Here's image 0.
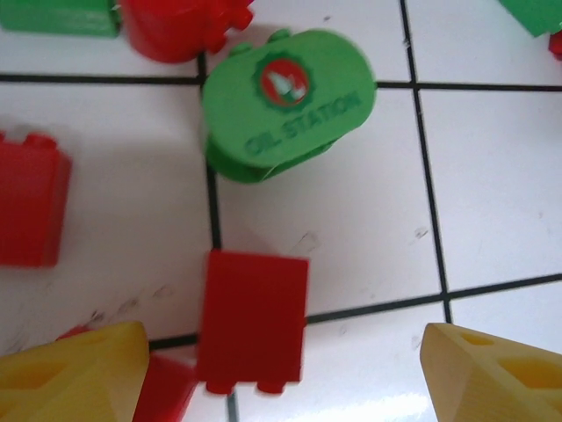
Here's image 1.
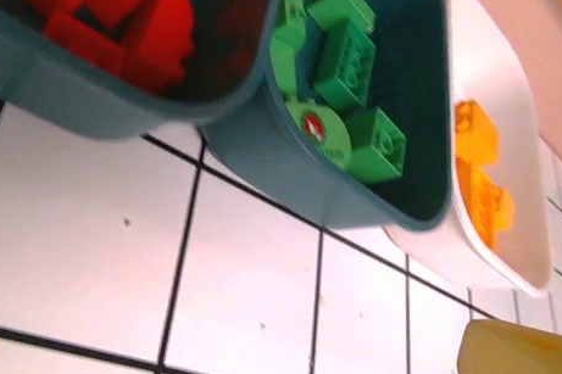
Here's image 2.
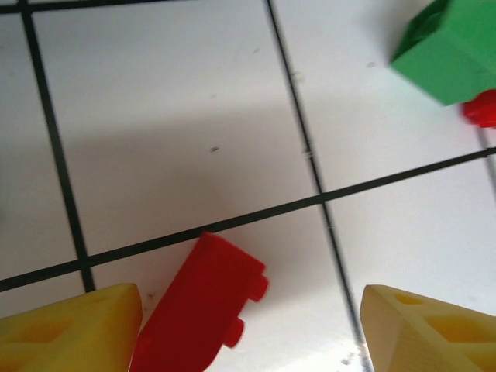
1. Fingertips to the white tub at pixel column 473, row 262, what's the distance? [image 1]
11.2in.
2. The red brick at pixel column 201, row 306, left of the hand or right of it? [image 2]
Left.
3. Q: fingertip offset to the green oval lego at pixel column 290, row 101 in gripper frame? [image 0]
Right by 0.1in / up by 2.1in / forward by 2.0in.
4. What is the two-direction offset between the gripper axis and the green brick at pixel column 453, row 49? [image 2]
Right by 3.4in / up by 2.7in.
